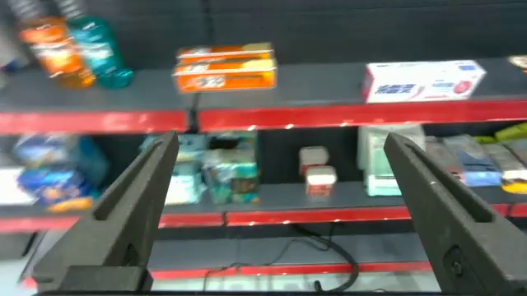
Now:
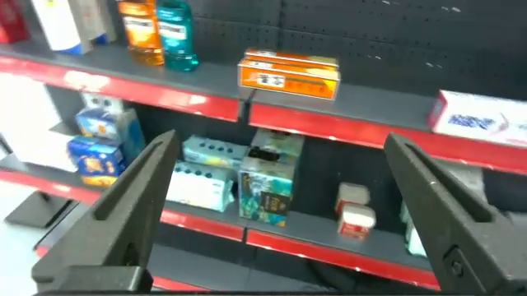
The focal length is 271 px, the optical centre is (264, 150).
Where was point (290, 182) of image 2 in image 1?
[253, 164]
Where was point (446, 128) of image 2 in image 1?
[377, 98]
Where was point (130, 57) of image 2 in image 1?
[54, 83]
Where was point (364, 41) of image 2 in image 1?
[293, 13]
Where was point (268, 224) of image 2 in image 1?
[242, 203]
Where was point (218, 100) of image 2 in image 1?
[164, 114]
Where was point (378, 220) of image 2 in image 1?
[338, 175]
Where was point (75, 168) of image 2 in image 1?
[33, 201]
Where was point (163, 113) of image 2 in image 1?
hidden
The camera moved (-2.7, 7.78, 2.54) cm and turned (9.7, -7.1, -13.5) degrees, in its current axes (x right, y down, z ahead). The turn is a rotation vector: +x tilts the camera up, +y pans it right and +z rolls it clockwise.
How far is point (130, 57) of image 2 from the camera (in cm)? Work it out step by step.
In image 1: (54, 83)
Lens distortion: small
Without the rotation = (54, 83) rotated by (-9.7, 7.1, 13.5) degrees = (123, 95)
Parallax in y = 95 - 57 = 38 px
Pixels from centre = 95 - 150 = -55 px
Depth = (focal length * move down - pixels from centre * move ahead) / parallax = (271 * 7.78 - (-55) * 2.54) / 38 = (2108.38 - (-139.7)) / 38 = 2248.08 / 38 = 59.2 cm
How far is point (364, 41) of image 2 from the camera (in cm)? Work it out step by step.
In image 1: (293, 13)
Lens distortion: small
Without the rotation = (293, 13) rotated by (-9.7, 7.1, 13.5) degrees = (349, 77)
Parallax in y = 77 - 41 = 36 px
Pixels from centre = 77 - 150 = -73 px
Depth = (focal length * move down - pixels from centre * move ahead) / parallax = (271 * 7.78 - (-73) * 2.54) / 36 = (2108.38 - (-185.42)) / 36 = 2293.8 / 36 = 63.7 cm
